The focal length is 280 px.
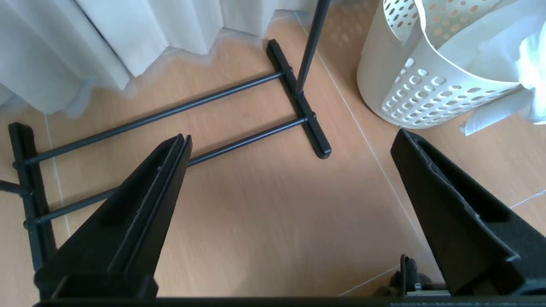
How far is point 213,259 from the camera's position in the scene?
0.702m

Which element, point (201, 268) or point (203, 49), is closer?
point (201, 268)

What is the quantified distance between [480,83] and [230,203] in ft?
2.029

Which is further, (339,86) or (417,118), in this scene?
(339,86)

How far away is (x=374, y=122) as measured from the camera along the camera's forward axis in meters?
0.845

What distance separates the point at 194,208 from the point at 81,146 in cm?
36.5

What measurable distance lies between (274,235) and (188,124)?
0.400 metres

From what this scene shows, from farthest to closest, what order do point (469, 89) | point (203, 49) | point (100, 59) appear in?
point (203, 49) > point (100, 59) > point (469, 89)

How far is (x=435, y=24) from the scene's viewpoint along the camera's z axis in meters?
0.844

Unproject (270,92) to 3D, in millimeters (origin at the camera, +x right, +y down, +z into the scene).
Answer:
(2, -188, 860)

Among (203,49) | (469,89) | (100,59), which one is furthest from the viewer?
(203,49)

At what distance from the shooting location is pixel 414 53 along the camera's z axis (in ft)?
1.816

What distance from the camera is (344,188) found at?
776 millimetres

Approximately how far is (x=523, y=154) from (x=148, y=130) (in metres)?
1.120

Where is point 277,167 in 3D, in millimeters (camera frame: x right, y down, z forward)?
(24, 40, 787)

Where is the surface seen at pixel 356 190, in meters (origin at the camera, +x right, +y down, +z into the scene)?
(0.242, 0.103, 0.775)

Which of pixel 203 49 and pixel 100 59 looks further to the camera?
pixel 203 49

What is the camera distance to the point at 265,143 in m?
0.809

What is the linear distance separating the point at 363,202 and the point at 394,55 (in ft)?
1.257

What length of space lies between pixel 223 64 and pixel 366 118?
0.477 m

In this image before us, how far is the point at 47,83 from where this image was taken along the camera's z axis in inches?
28.01

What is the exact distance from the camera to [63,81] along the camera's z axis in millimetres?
743

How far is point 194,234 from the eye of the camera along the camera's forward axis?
0.722 m
